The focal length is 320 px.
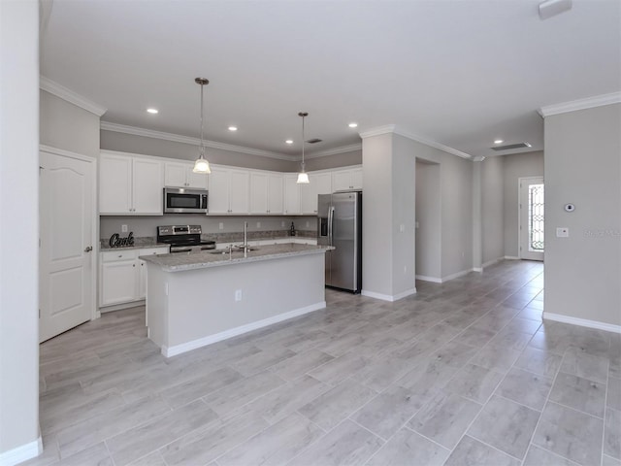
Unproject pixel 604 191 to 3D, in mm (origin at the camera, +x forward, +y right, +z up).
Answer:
(3799, 3503, 492)

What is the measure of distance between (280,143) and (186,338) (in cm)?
409

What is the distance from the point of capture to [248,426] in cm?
207

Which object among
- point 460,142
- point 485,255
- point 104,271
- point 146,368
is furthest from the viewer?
point 485,255

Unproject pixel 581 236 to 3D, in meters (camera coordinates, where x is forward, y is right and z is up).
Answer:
(3.95, 3.36, -0.04)

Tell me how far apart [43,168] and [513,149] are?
7795 mm

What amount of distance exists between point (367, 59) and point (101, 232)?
14.3 feet

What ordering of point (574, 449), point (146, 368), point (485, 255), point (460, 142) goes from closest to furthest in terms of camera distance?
point (574, 449), point (146, 368), point (460, 142), point (485, 255)

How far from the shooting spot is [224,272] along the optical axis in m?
3.49

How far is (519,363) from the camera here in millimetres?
2961

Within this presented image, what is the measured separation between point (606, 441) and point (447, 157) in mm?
5459

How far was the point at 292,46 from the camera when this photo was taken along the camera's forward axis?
8.67ft

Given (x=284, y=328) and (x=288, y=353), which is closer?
(x=288, y=353)

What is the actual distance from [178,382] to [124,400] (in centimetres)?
39

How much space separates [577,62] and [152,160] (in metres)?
5.33

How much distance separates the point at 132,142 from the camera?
16.7 feet

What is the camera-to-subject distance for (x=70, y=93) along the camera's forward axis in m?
3.64

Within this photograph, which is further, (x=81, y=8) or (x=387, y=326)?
(x=387, y=326)

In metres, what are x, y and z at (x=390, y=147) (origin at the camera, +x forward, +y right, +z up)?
(4.96, 1.25, 1.34)

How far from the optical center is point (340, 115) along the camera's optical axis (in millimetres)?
4406

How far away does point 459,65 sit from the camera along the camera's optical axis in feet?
9.71

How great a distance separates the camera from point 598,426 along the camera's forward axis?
2.09 meters

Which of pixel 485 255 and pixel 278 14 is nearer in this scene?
pixel 278 14
